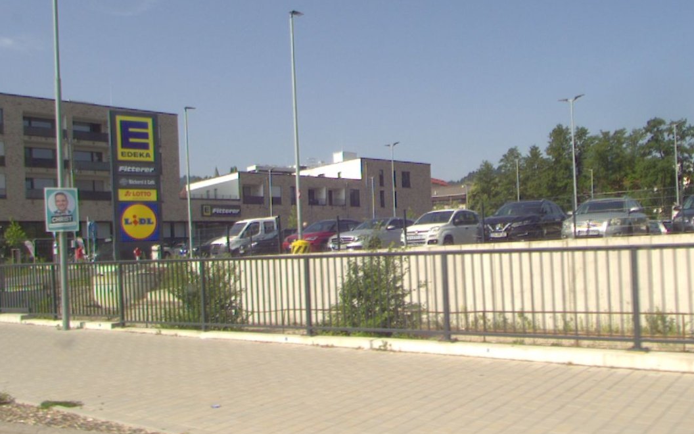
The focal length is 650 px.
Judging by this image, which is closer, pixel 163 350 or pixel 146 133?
pixel 163 350

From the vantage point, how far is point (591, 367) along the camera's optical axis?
701cm

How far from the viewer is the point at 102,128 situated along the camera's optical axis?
7538cm

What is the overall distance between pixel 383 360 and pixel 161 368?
9.25 feet

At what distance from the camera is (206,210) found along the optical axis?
79727mm

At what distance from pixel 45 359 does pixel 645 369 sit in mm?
8023

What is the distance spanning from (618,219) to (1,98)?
66.4m

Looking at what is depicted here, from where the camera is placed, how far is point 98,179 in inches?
2935

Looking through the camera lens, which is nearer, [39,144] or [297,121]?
[297,121]

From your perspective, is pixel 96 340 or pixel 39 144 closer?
pixel 96 340

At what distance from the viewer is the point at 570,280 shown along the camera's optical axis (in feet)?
52.0

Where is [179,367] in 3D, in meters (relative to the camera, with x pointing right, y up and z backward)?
(-2.13, -1.86, -8.33)

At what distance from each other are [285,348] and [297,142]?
1356 cm

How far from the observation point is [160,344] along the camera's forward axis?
34.3 ft

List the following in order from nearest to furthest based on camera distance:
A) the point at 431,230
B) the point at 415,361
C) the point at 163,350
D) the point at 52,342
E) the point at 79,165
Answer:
the point at 415,361 → the point at 163,350 → the point at 52,342 → the point at 431,230 → the point at 79,165

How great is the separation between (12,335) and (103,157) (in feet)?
218

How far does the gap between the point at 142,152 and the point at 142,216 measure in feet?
10.9

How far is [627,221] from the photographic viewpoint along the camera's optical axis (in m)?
15.2

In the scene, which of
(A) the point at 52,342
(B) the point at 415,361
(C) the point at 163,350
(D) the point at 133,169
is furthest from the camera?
(D) the point at 133,169

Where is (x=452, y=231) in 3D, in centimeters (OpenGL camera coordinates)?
(340, -46, -2047)

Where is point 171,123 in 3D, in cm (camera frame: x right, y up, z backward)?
(-2038, 1039, -7786)

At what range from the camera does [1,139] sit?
66574 millimetres

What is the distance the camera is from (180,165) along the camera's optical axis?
78132 millimetres
